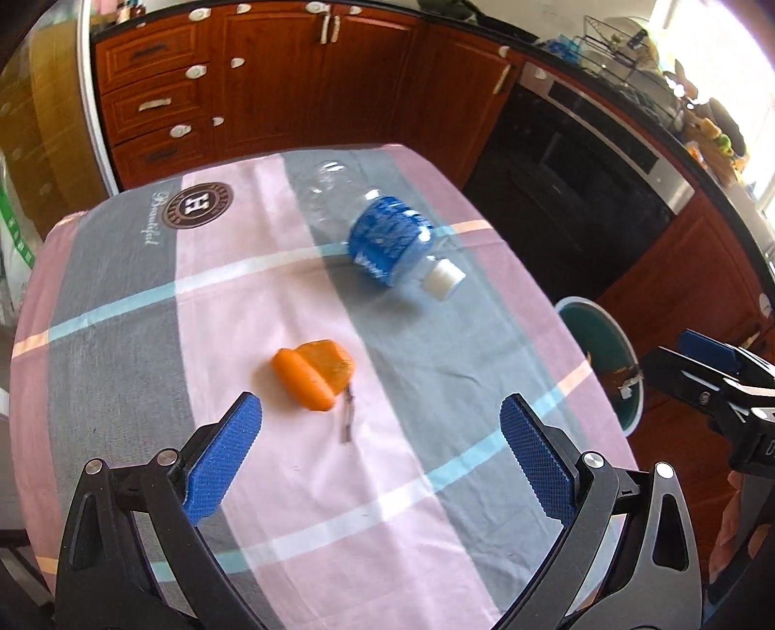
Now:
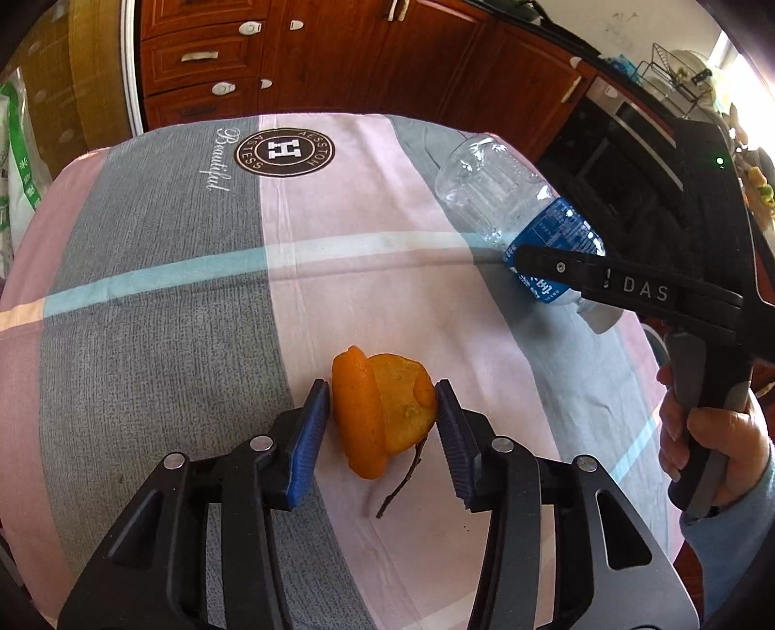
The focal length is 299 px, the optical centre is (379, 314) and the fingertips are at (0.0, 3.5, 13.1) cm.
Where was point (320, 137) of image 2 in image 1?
[224, 188]
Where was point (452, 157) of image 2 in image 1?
[304, 185]
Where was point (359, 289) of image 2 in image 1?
[230, 301]
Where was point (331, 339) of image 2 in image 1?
[211, 338]
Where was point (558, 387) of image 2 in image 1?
[396, 360]
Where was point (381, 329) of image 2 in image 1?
[242, 328]
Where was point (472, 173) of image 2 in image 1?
[325, 194]
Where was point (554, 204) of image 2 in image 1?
[374, 204]
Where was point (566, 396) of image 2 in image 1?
[406, 367]
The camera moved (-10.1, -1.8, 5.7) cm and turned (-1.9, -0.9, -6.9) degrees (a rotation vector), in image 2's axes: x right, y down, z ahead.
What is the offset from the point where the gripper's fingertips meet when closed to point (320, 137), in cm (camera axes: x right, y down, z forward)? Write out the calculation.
Same point in image 1: (224, 188)
Lens distortion: too large to triangulate
Depth ≈ 22.1 cm
Right of the camera ≈ -5.1 cm
Down from the camera ≈ -15.2 cm
Offset = (right, down, depth) − fingertips = (-5.1, -15.2, 22.1) − (0.0, 3.5, 13.1) = (-5.1, -18.7, 9.0) cm
If I closed now, would that point be between the fingertips? no
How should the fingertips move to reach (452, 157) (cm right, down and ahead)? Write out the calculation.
Same point in image 1: (304, 185)
Lens distortion: too large to triangulate
Depth ≈ 18.3 cm
Right of the camera ≈ 5.1 cm
Down from the camera ≈ -11.0 cm
Offset = (right, down, depth) − fingertips = (5.1, -11.0, 18.3) − (0.0, 3.5, 13.1) = (5.1, -14.5, 5.2) cm
If I closed now, would that point be between the fingertips? no
